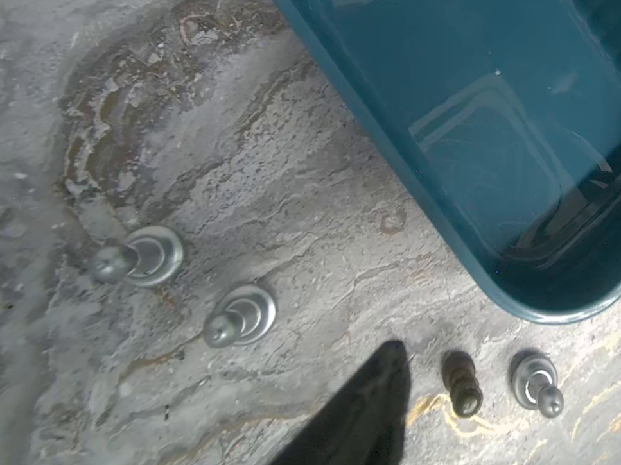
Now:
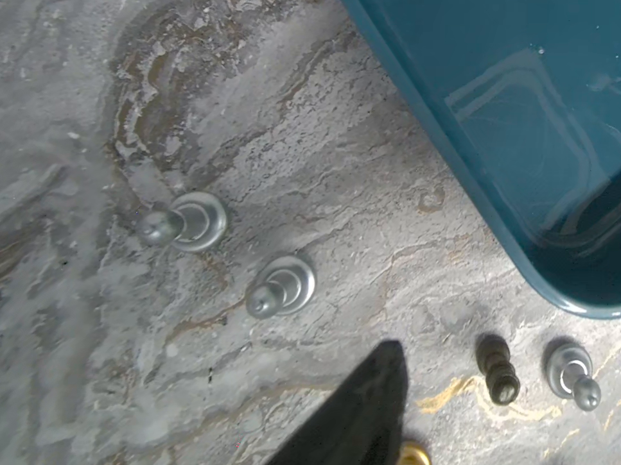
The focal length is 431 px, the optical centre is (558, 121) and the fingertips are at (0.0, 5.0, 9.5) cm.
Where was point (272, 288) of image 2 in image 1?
[231, 317]
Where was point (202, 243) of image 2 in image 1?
[157, 277]
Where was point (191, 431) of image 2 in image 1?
out of view
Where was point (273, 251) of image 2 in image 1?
[232, 281]
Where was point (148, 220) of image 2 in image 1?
[100, 256]
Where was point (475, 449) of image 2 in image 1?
out of view
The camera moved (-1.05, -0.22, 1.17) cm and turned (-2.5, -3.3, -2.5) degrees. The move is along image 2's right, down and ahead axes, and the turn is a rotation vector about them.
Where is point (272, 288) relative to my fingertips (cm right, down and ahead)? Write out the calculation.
In image 1: (231, 317)
Lens distortion: small, but non-square pixels can throw off triangulation
Depth by eye ~ 19.1 cm
Right of the camera ~ -12.7 cm
Down from the camera ~ 7.0 cm
Offset = (right, down, depth) - fingertips = (-12.7, 7.0, 19.1) - (0.0, 5.0, 9.5) = (-12.7, 2.0, 9.6) cm
Between the fingers? no
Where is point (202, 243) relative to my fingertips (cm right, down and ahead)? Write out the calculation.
In image 1: (157, 277)
Lens distortion: small, but non-square pixels can throw off triangulation
Depth by eye ~ 18.7 cm
Right of the camera ~ -15.5 cm
Down from the camera ~ 5.0 cm
Offset = (right, down, depth) - fingertips = (-15.5, 5.0, 18.7) - (0.0, 5.0, 9.5) = (-15.5, 0.0, 9.2) cm
Between the fingers? no
